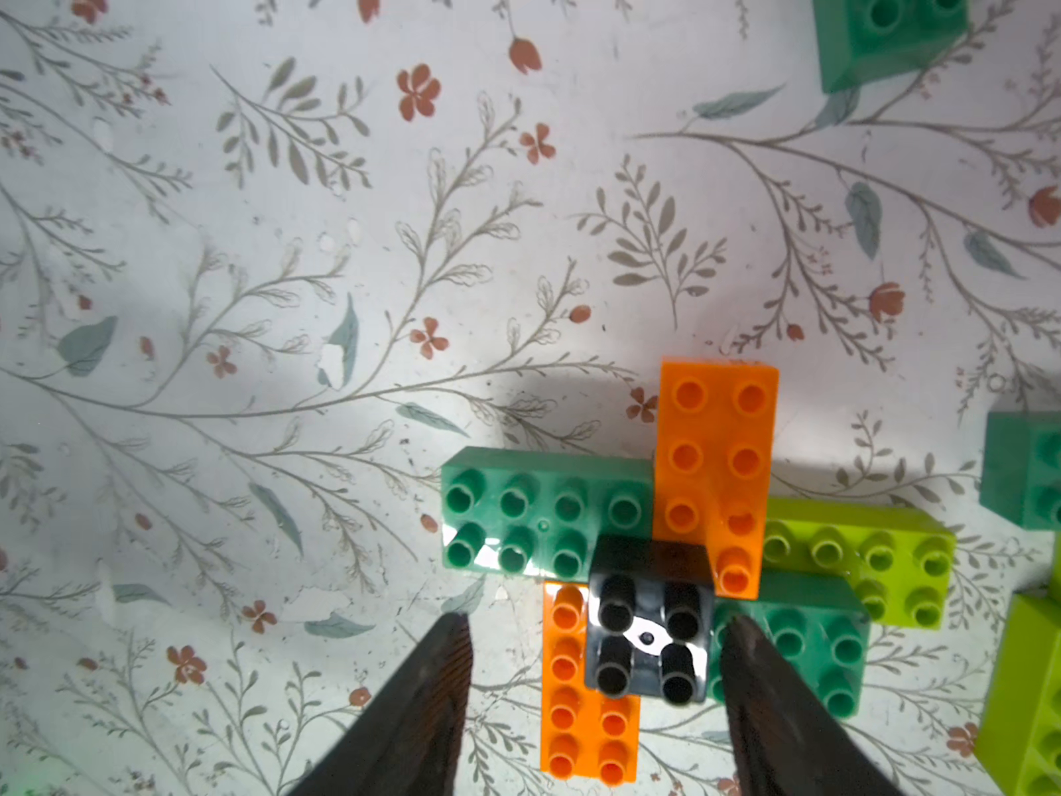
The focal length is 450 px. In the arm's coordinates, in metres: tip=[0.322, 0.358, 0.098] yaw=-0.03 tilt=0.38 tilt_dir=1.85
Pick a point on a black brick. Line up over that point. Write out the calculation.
Black brick: pixel (646, 633)
Where the gripper would land: (604, 614)
Error right in the picture ≈ 0.010 m
Error up in the picture ≈ -0.005 m
Picture right, in the arm's axes = (cos(yaw), sin(yaw)) = (cos(-0.03), sin(-0.03)) = (1.000, -0.030)
Picture up, in the arm's axes = (-sin(yaw), cos(yaw)) = (0.030, 1.000)
Move = error right × picture right + error up × picture up = 0.010 × (1.000, -0.030) + (-0.005) × (0.030, 1.000) = (0.010, -0.005) m
New position = tip + move = (0.322, 0.358) + (0.010, -0.005) = (0.332, 0.353) m
Length of the move = √(0.010² + (-0.005)²) = 0.011 m
Already lined up (within 0.02 m)? 0.011 < 0.02, so yes
